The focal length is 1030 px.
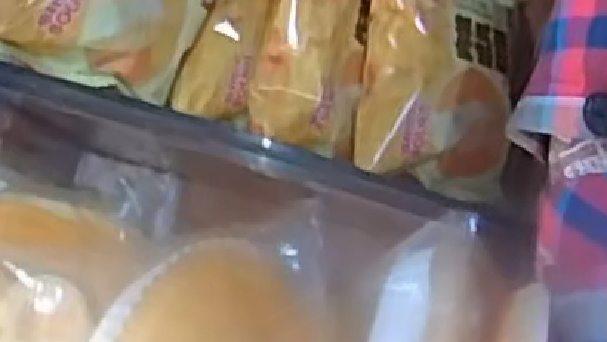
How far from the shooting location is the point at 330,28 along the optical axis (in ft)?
1.607

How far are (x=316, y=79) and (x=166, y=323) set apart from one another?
0.496ft

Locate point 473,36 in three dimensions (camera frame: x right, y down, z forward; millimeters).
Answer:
(86, -68, 512)

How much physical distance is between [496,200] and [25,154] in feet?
0.763

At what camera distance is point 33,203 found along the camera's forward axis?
415 millimetres

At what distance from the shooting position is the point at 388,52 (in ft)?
1.632

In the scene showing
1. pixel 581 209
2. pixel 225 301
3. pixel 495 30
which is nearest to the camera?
pixel 581 209

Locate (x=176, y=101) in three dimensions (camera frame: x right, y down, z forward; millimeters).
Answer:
(-59, -33, 483)

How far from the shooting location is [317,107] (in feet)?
1.573

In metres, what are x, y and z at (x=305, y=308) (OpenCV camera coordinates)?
(0.001, 0.055, 0.420)

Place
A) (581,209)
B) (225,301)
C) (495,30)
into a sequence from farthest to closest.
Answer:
1. (495,30)
2. (225,301)
3. (581,209)

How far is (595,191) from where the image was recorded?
11.83 inches

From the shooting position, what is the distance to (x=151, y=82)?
464 millimetres

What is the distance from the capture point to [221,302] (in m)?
0.394

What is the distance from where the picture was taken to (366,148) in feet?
1.621

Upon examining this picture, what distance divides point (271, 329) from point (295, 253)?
0.119ft

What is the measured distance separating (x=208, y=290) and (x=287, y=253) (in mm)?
45

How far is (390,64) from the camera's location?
49.4cm

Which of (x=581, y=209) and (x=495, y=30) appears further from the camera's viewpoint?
(x=495, y=30)

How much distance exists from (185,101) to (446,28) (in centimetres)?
13.2

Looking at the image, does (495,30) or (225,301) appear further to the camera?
(495,30)

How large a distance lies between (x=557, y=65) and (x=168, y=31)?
194mm
